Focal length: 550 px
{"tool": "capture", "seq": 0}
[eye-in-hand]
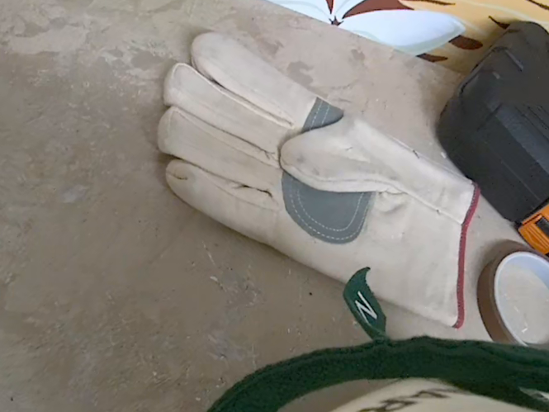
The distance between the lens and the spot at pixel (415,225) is 41.4 centimetres.
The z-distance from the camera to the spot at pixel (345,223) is 39.2 centimetres.
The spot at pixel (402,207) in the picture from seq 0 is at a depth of 41.7 centimetres.
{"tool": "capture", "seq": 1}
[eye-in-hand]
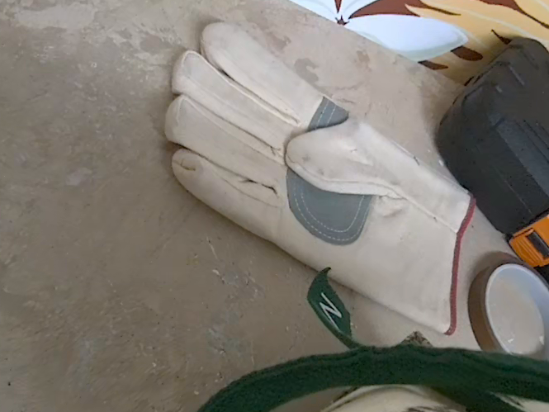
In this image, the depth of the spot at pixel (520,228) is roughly 44.9 centimetres.
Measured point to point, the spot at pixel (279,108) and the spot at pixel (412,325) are 17.4 centimetres apart.
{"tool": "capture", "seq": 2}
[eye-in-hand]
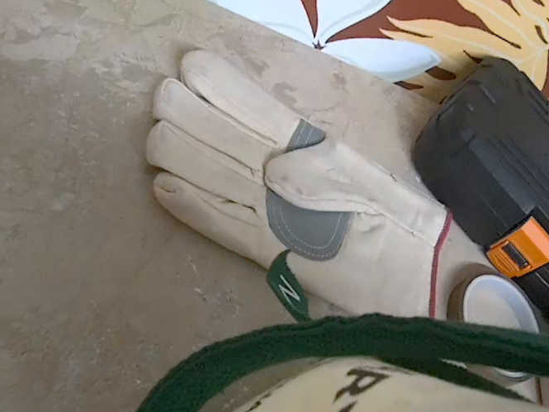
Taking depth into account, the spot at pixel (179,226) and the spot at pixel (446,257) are 22.5 centimetres apart.
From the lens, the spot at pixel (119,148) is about 38.1 centimetres away.
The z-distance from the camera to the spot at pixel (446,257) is 45.7 centimetres.
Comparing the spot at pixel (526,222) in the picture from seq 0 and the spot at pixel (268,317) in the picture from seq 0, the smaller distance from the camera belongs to the spot at pixel (268,317) in the picture from seq 0.
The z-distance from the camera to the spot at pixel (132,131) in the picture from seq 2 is 39.3 centimetres.
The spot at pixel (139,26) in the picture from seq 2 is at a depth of 44.0 centimetres.
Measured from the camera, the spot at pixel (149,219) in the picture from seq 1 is 34.3 centimetres away.
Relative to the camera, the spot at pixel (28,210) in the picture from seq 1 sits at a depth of 31.7 centimetres.
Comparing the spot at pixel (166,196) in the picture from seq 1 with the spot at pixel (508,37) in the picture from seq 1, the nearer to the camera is the spot at pixel (166,196) in the picture from seq 1.
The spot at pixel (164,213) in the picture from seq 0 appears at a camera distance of 35.7 centimetres.
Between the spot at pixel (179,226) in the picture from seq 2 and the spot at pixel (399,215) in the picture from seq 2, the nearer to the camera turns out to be the spot at pixel (179,226) in the picture from seq 2.
